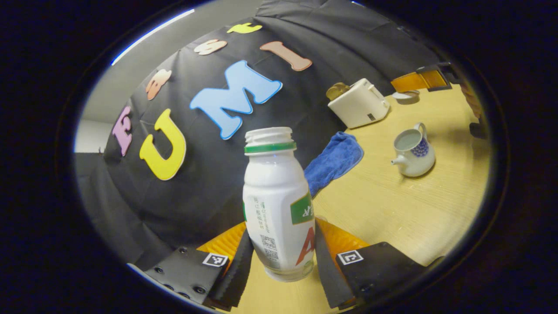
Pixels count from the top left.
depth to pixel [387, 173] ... 22.8 centimeters
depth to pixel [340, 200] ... 30.5 centimeters
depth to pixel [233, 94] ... 54.7 centimeters
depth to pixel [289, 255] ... 8.6 centimeters
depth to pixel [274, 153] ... 8.8 centimeters
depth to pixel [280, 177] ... 8.7 centimeters
